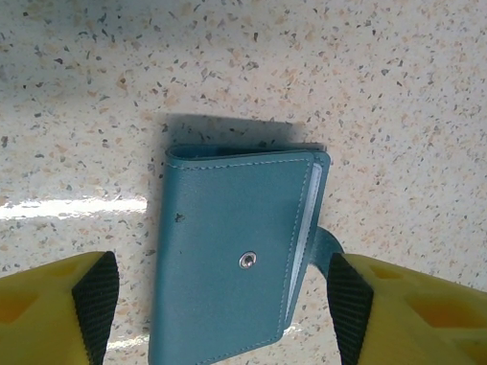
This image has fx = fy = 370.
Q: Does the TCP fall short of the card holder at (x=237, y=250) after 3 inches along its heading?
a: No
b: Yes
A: a
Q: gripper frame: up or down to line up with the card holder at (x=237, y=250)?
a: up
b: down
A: b
